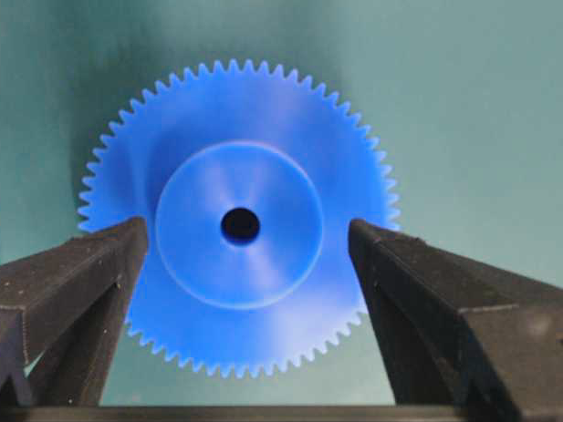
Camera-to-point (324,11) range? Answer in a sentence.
The range from the camera to point (324,11) is 0.180 m.
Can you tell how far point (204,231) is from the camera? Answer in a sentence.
In camera coordinates, point (204,231) has a depth of 0.147 m.
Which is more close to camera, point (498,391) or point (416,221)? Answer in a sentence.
Looking at point (498,391) and point (416,221), the camera sits closer to point (498,391).
